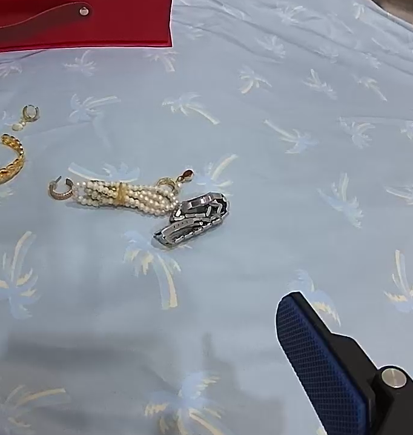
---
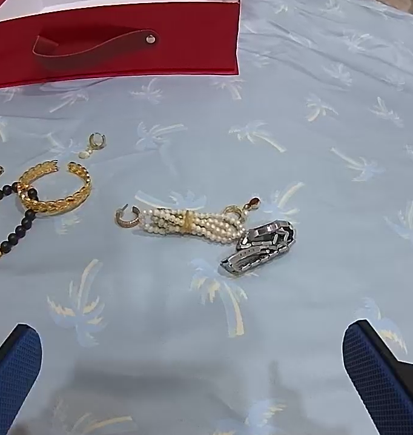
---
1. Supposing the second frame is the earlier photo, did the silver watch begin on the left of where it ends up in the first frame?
no
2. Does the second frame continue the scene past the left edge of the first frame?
yes
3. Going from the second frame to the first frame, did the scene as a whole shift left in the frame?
yes
